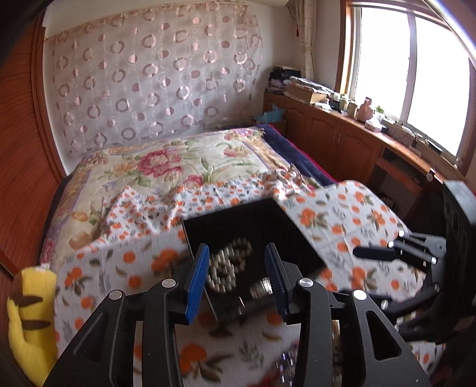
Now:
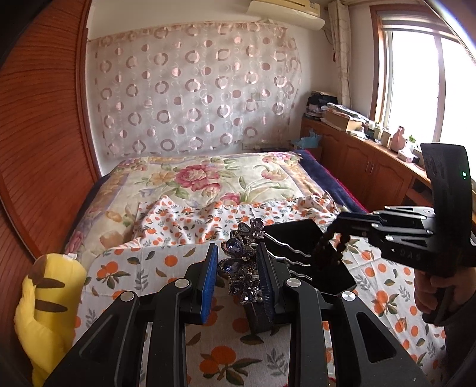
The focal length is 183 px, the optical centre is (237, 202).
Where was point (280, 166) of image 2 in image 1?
[242, 142]
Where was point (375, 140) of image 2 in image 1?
[341, 112]
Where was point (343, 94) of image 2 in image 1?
[306, 68]
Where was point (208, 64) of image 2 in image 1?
[165, 47]
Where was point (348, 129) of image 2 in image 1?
[312, 102]
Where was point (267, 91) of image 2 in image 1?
[227, 69]
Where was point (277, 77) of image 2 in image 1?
[237, 55]
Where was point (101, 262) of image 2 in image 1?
[66, 269]
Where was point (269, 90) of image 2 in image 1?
[229, 67]
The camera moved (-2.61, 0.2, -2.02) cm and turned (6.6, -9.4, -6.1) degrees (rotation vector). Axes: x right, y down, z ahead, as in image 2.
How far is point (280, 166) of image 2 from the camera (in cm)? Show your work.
Same point in image 1: (242, 142)
Lens distortion: small
With the camera's turn undone = (242, 142) rotated by (-6.6, 9.4, 6.1) degrees = (277, 166)
Parallax in x = 277 − 280 = -3 px, too small to triangulate
Depth by eye ≈ 119.4 cm
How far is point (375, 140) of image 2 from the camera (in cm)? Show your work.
Same point in image 1: (341, 112)
Lens distortion: too large to triangulate
Depth by eye ≈ 127.7 cm
